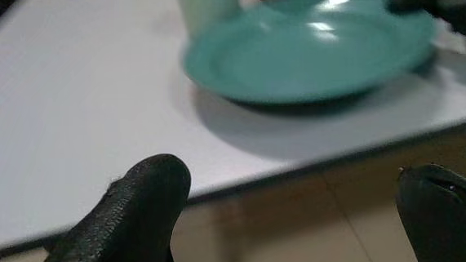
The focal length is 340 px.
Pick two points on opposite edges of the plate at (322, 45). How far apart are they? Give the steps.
Real span ~ 22.8 cm
Endpoints: (184, 60), (433, 34)
Apparent span = sqrt((433 - 184)**2 + (60 - 34)**2) = 250 px
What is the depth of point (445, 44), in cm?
34.3
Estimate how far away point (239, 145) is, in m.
0.275
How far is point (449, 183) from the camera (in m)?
0.079
